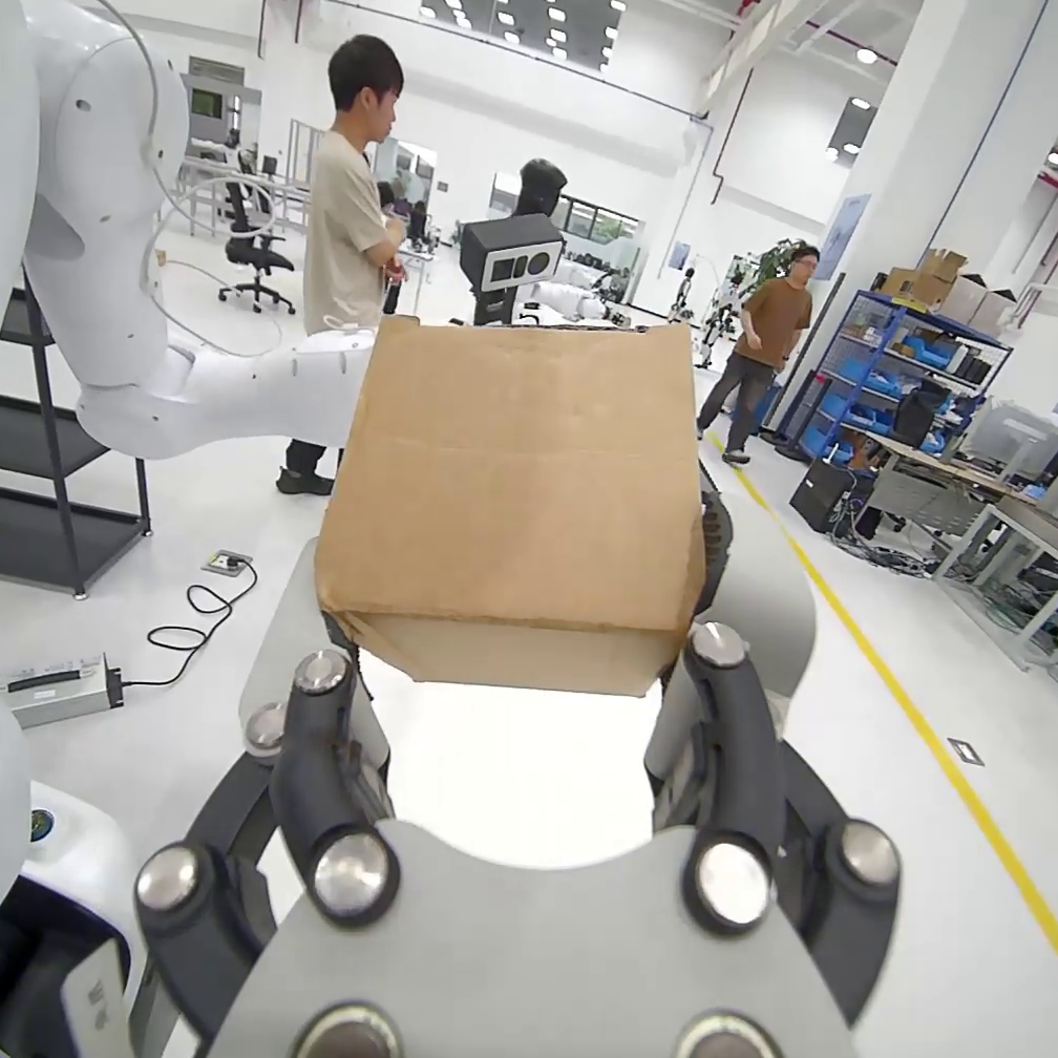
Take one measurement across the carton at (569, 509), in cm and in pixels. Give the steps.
True size ~ 7.9 cm
Endpoints: (329, 504), (700, 512)
Size in the image = sqrt((700 - 329)**2 + (512 - 504)**2) = 371 px
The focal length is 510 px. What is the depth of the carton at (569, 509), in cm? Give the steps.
Distance = focal length * true size / size in the image = 510 * 7.9 / 371 = 10.9 cm
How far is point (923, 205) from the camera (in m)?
3.79
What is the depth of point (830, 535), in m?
3.45
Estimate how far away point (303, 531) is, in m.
2.02
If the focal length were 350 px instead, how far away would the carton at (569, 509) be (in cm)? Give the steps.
Distance = focal length * true size / size in the image = 350 * 7.9 / 371 = 7.5 cm
